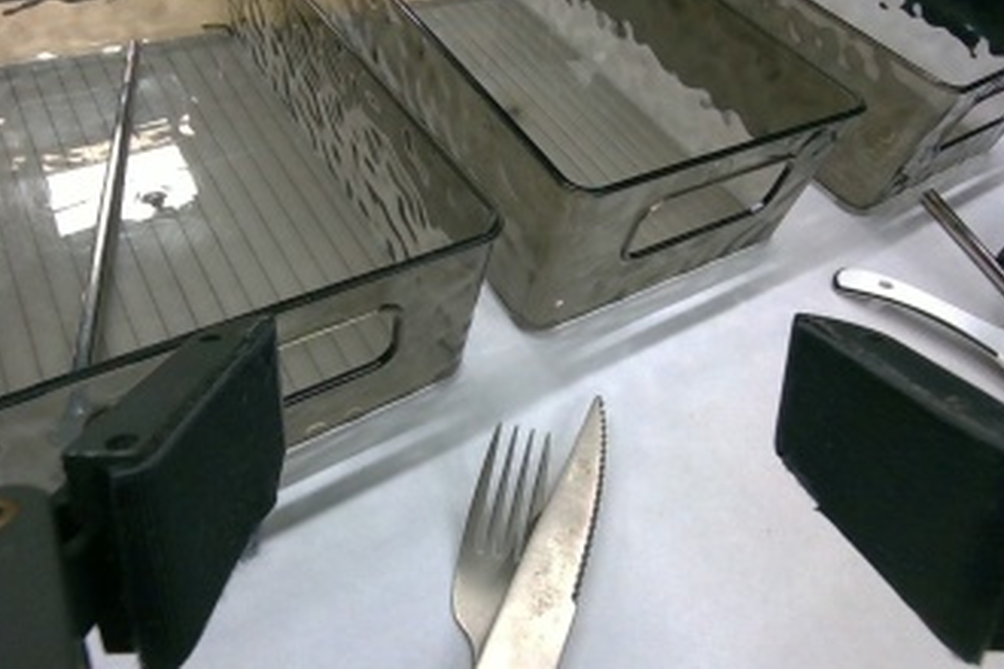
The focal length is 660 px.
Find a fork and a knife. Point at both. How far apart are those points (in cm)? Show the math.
Fork: pixel (506, 515), depth ≈ 21.5 cm
Knife: pixel (536, 615), depth ≈ 18.9 cm
Difference in the image plane ≈ 2.2 cm
Depth difference = 21.5 − 18.9 = 2.6 cm
Distance = √(difference in the image plane² + depth difference²) = √(2.2² + 2.6²) = 3.4 cm
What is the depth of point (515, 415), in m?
0.24
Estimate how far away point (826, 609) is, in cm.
21.0
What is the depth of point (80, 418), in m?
0.15
